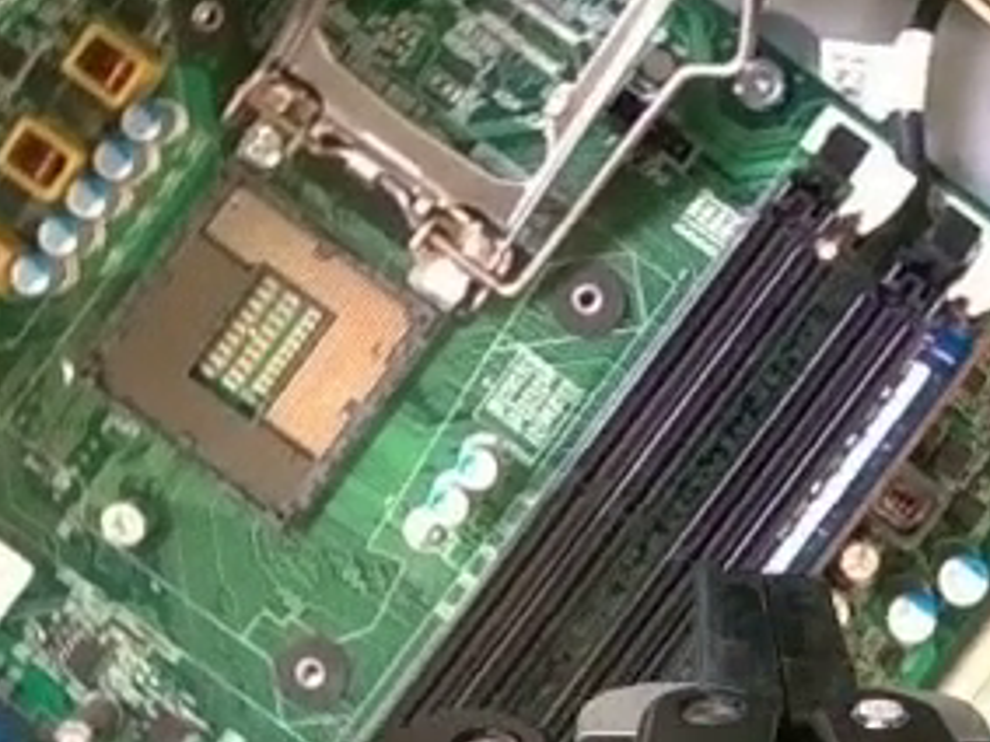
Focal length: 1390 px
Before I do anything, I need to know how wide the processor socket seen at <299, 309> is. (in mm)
40
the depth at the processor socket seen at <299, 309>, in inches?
8.7
